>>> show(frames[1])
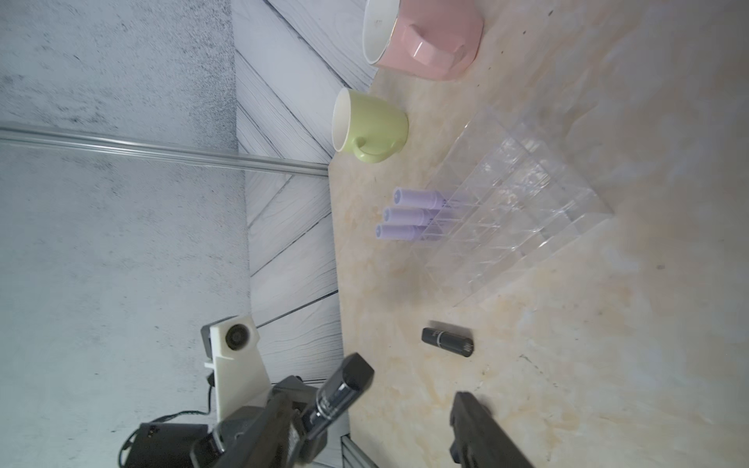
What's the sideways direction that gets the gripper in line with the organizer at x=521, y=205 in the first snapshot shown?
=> right
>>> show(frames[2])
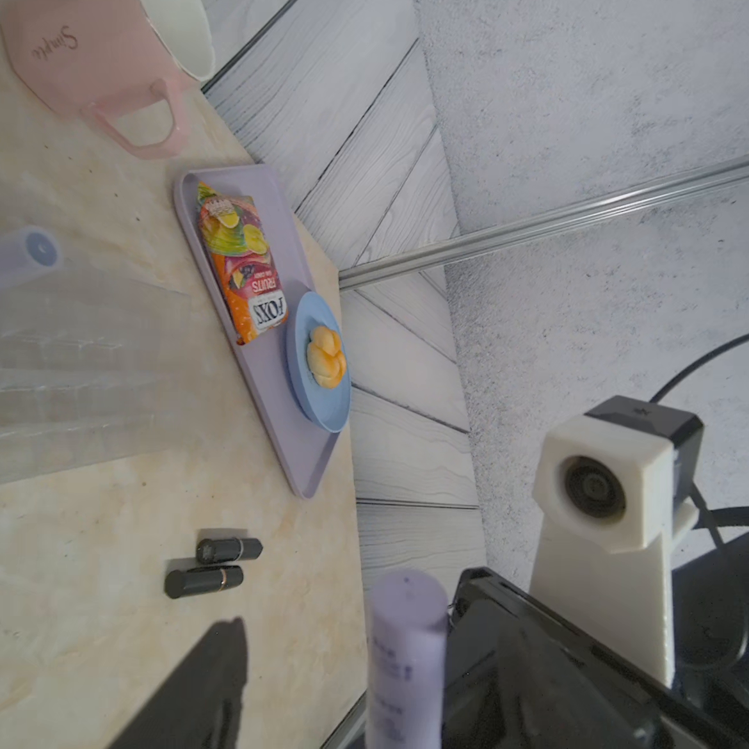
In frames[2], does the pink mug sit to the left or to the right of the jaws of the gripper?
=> left
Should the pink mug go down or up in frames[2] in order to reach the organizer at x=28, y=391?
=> down
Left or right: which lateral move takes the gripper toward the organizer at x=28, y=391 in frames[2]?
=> left
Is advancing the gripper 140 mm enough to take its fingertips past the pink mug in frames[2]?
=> no
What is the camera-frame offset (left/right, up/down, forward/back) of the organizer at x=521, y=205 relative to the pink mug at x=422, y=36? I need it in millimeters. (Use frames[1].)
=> right: 91 mm, down: 142 mm and forward: 3 mm
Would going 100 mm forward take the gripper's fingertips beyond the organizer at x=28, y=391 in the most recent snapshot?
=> no
